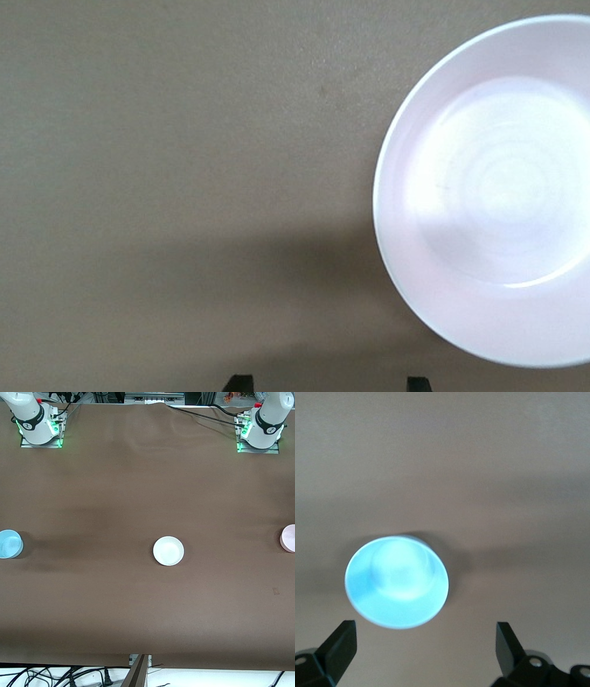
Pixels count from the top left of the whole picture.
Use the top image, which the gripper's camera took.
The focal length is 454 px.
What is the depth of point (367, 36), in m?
0.185
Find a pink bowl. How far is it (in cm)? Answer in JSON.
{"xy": [550, 188], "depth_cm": 18.8}
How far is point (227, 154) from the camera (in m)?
0.195
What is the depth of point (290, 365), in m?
0.209
